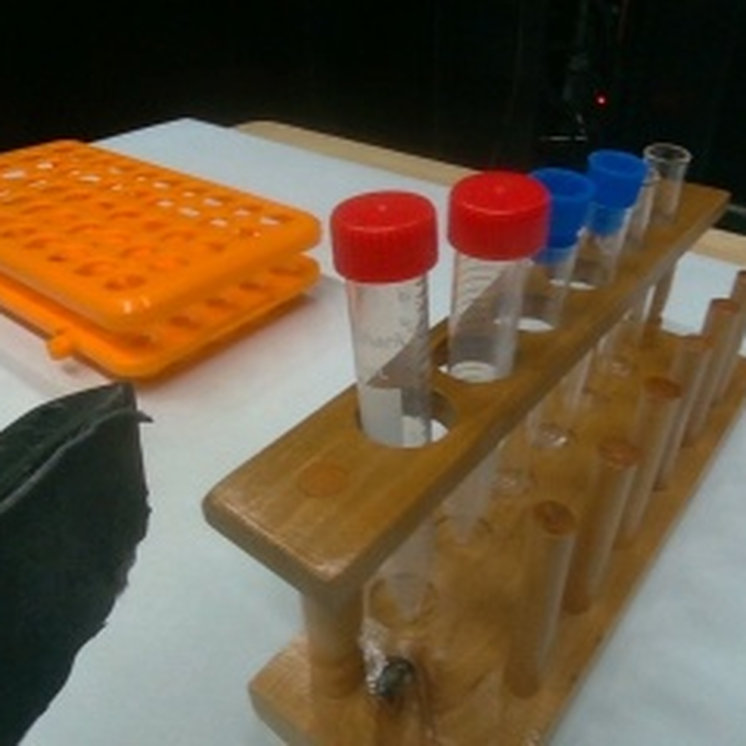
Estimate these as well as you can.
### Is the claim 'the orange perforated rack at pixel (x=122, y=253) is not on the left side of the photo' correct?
No.

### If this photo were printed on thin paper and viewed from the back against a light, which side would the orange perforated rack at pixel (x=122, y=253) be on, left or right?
Right.

